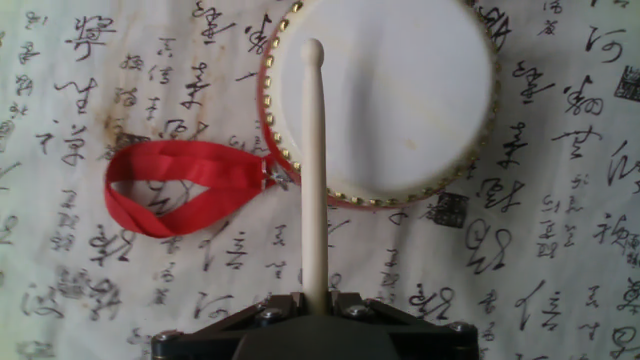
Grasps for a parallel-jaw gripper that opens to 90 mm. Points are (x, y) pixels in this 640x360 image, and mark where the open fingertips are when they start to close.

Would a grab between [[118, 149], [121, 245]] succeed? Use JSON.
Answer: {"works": false, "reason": "slips"}

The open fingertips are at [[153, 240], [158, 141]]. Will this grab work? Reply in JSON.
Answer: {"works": true}

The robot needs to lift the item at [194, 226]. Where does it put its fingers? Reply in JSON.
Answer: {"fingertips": [[181, 143], [190, 241]]}

